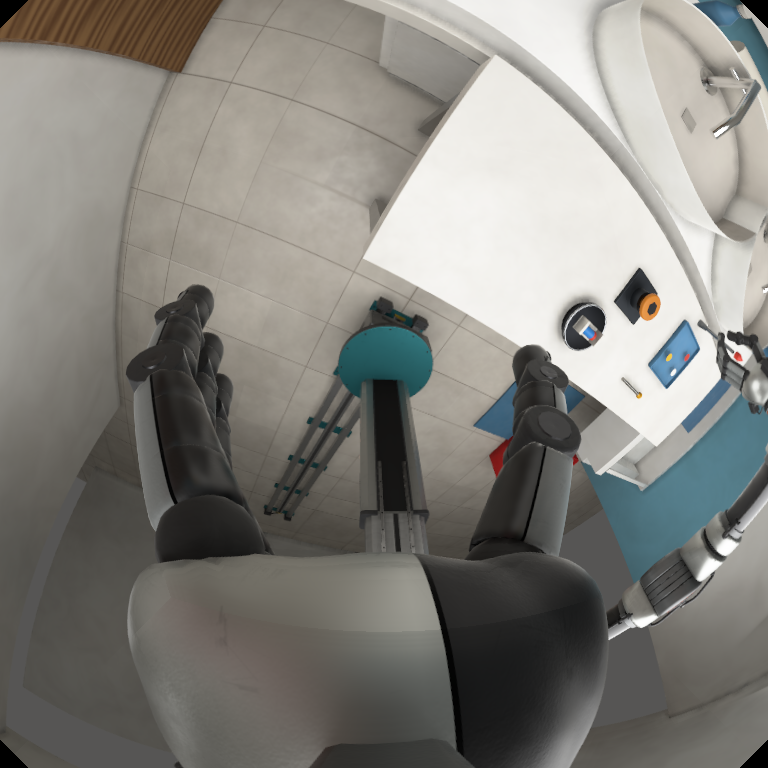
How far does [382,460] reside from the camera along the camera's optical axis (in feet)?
3.601

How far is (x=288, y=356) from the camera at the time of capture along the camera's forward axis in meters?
1.653

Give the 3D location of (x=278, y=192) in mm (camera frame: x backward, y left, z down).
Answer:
(-1121, 449, -816)

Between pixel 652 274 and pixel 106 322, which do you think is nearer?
pixel 652 274

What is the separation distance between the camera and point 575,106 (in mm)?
353

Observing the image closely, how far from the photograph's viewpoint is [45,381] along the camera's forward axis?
851 mm

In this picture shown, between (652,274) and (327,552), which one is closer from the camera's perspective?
(652,274)

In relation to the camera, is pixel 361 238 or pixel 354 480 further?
pixel 354 480

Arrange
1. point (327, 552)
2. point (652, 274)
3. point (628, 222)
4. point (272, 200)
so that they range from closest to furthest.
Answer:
point (628, 222), point (652, 274), point (272, 200), point (327, 552)

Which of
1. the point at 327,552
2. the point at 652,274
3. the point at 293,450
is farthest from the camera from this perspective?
the point at 327,552

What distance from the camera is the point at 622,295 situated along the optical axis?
558mm

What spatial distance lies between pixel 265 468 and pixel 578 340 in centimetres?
227.7

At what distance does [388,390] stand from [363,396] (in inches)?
4.57

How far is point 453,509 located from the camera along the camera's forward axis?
2812mm

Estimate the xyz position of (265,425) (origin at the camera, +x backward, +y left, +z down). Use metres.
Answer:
(-1.977, 0.784, 0.275)

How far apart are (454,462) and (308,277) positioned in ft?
5.557

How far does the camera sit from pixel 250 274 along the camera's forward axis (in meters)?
1.347

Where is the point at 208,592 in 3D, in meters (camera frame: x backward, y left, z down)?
(-0.027, 0.020, 0.024)

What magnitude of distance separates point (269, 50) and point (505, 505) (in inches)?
62.59

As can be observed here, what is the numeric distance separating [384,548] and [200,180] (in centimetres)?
161.6

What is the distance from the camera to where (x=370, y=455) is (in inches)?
43.76

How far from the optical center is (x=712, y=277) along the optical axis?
0.506 metres

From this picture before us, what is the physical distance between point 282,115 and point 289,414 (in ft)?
5.400
